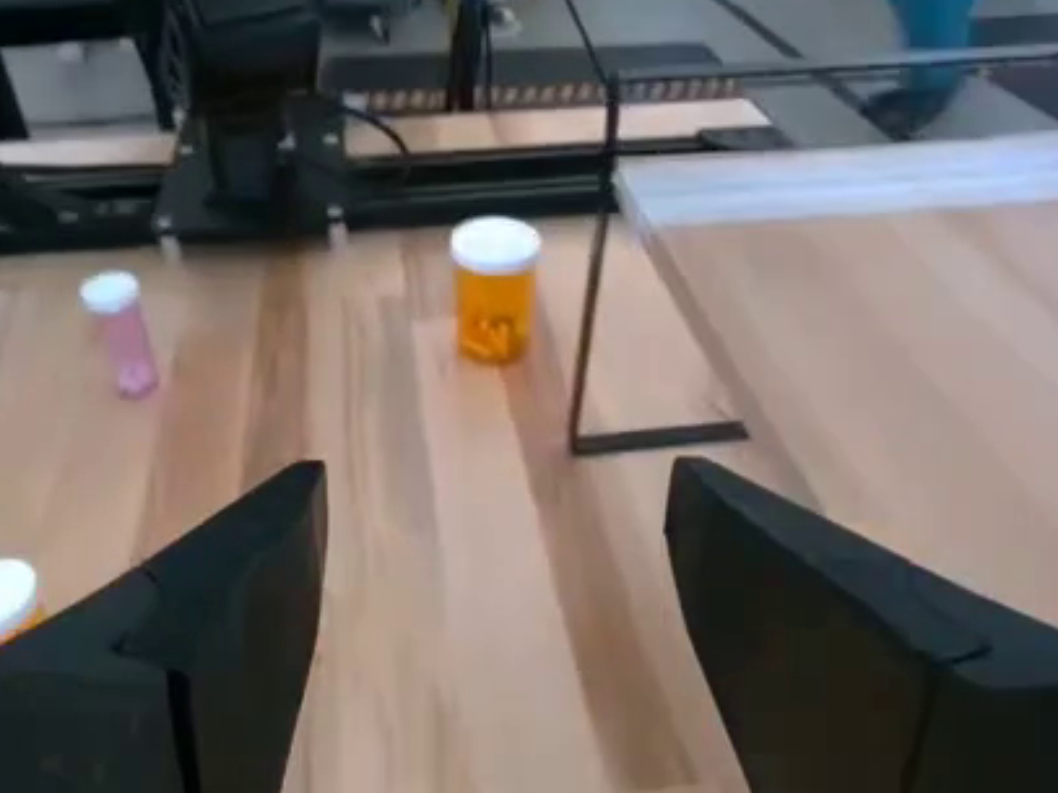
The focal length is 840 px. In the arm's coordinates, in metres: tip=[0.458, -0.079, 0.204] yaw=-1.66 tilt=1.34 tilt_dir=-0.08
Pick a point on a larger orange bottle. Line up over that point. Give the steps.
Larger orange bottle: at (492, 292)
Where the gripper would land: below the picture
Error right in the picture: about 0.019 m
Error up in the picture: about 0.290 m
Picture right, in the arm's axes = (cos(yaw), sin(yaw)) = (cos(-1.66), sin(-1.66)) = (-0.089, -0.996)
Picture up, in the arm's axes = (-sin(yaw), cos(yaw)) = (0.996, -0.089)
Move = error right * picture right + error up * picture up = 0.019 * (-0.089, -0.996) + 0.290 * (0.996, -0.089) = (0.287, -0.045) m
Goal = tip + move = (0.458, -0.079) + (0.287, -0.045) = (0.745, -0.124) m
Length of the move = sqrt(0.287^2 + (-0.045)^2) = 0.291 m
Lined up before the move (within 0.02 m)? 0.291 >= 0.02, so no
